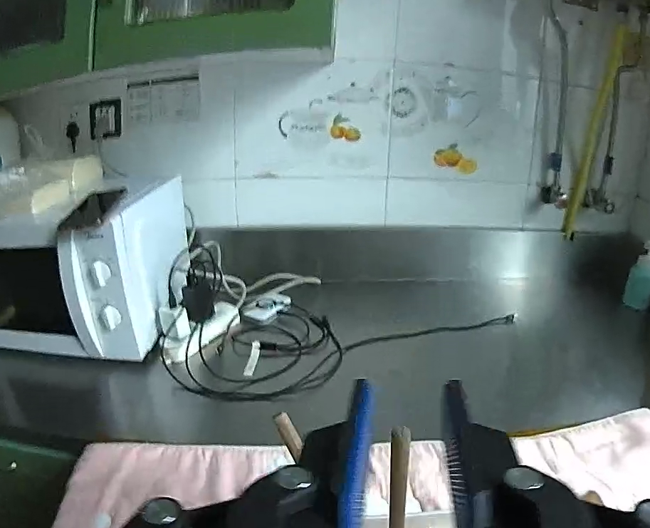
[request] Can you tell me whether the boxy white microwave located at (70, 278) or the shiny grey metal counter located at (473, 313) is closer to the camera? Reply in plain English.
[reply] Between the boxy white microwave located at (70, 278) and the shiny grey metal counter located at (473, 313), the one closer to the camera is the boxy white microwave.
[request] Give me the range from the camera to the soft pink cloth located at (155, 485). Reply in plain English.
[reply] From the look of it, the soft pink cloth located at (155, 485) is 43.6 centimeters from the camera.
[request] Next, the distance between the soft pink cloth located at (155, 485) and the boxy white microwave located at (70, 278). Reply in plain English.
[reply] The real-world distance between the soft pink cloth located at (155, 485) and the boxy white microwave located at (70, 278) is approximately 34.2 centimeters.
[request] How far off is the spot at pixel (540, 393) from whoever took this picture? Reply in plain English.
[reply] The estimated depth of the spot at pixel (540, 393) from the camera is 58.8 centimeters.
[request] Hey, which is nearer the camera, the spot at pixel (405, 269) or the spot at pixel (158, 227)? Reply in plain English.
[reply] Of the spot at pixel (158, 227) and the spot at pixel (405, 269), the one nearer the lens is the spot at pixel (158, 227).
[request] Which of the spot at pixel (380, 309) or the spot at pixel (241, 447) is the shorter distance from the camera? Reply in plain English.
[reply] Of the spot at pixel (241, 447) and the spot at pixel (380, 309), the one nearer the lens is the spot at pixel (241, 447).
